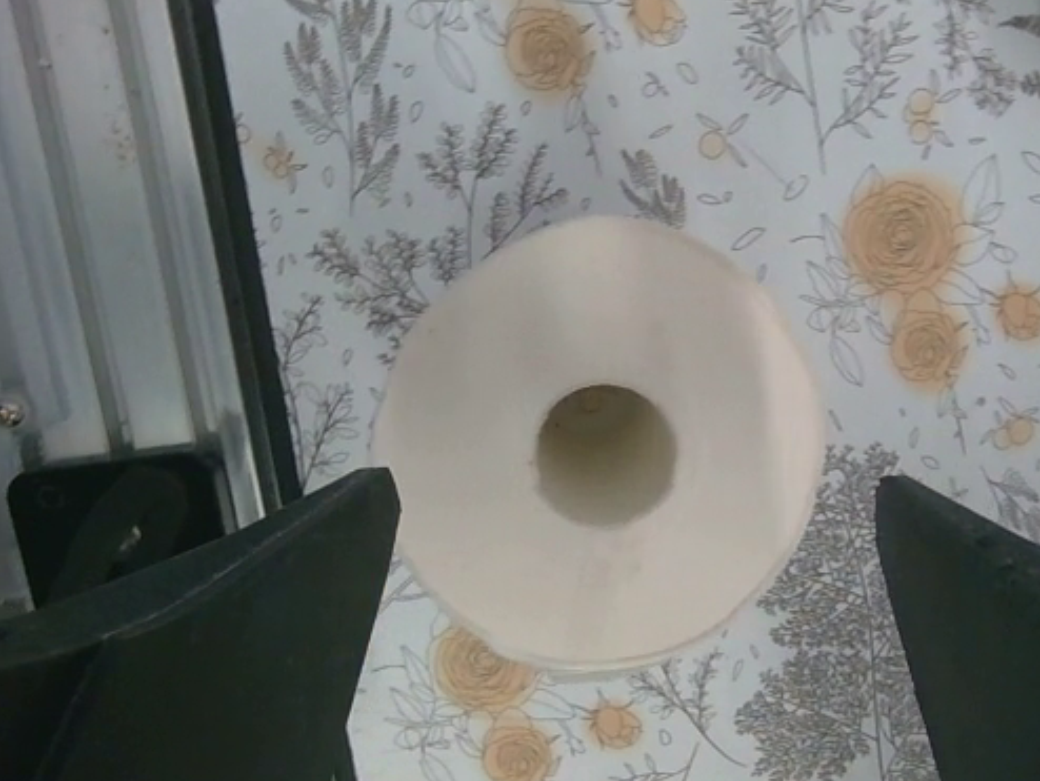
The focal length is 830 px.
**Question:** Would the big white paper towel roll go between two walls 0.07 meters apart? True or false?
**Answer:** false

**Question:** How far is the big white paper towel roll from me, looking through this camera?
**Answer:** 0.204 meters

